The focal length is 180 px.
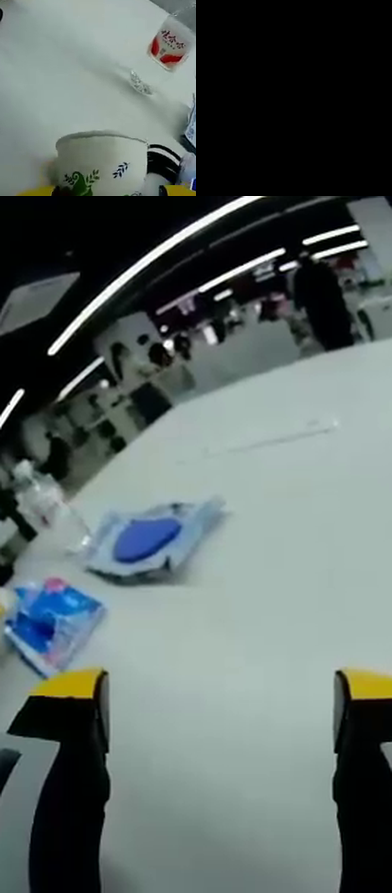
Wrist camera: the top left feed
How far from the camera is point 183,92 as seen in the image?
1.074 ft

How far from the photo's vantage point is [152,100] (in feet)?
0.877

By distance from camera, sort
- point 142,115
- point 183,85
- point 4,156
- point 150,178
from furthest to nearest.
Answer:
point 183,85 > point 142,115 > point 150,178 > point 4,156

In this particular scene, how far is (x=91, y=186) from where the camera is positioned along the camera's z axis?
0.094 metres

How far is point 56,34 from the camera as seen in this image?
0.283 m

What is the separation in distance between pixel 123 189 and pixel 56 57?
0.201 meters

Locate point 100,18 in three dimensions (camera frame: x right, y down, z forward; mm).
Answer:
(5, -191, 397)

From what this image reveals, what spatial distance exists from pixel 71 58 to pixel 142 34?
0.263 m

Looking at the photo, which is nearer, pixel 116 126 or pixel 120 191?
pixel 120 191

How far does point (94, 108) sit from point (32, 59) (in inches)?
4.17

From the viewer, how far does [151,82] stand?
0.803 feet

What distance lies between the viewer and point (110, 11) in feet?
1.520

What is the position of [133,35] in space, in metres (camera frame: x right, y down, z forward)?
(0.084, -0.152, 0.405)

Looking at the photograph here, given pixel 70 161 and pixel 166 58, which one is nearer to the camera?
pixel 70 161

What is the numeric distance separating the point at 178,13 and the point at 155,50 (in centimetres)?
5.8

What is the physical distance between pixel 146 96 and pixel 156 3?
926mm

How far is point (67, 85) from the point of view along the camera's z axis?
21.7 centimetres

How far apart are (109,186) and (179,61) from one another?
0.596 feet

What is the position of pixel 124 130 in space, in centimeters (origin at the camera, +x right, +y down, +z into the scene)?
(3.1, 3.8, 20.6)

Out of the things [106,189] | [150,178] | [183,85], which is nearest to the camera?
[106,189]

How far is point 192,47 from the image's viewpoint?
0.636 feet

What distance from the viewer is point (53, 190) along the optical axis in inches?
3.82

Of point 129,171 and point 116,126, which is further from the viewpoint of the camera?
point 116,126
